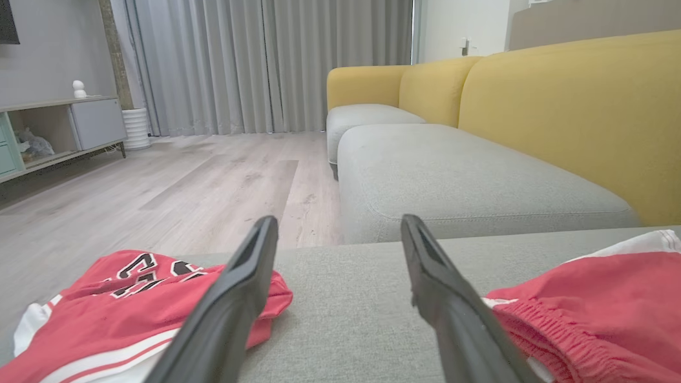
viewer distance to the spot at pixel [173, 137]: 3.43 meters
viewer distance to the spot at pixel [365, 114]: 1.94 meters
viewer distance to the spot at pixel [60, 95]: 2.30 meters
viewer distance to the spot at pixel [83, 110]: 2.06 meters
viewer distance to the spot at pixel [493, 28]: 1.78 meters
